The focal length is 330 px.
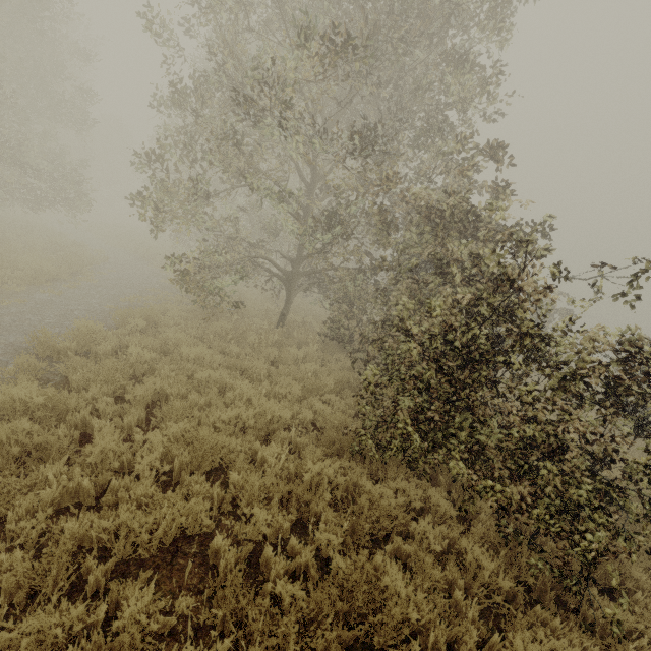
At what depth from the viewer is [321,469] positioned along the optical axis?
4.98 metres

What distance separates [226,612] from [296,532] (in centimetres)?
141

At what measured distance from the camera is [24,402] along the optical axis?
4.80m

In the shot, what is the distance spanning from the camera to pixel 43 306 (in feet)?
30.9

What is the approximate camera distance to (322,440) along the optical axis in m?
5.90

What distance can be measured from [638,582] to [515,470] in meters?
2.89

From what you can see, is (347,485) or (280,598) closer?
(280,598)

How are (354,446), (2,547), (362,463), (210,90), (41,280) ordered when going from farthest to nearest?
(41,280) > (210,90) > (362,463) > (354,446) > (2,547)

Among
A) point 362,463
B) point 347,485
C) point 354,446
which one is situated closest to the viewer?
point 347,485

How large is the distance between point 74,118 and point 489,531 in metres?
25.8

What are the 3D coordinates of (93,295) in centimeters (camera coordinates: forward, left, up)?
(1148, 820, 106)

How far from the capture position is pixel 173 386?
6.25 meters

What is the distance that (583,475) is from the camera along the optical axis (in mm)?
4031

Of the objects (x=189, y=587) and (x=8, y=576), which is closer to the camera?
(x=8, y=576)

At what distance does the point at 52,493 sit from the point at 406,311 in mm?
5318

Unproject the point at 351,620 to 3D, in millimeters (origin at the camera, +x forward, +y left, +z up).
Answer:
(3135, -250, -2846)

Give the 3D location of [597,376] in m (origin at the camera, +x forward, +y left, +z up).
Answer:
(3.58, -2.99, -0.56)

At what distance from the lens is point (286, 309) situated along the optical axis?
38.0 feet

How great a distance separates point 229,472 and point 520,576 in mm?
4369

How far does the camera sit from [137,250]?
22.4 meters

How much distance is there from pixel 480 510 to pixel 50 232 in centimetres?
2359

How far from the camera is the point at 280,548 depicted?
3768mm

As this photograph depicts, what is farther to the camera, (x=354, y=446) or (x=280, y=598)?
(x=354, y=446)
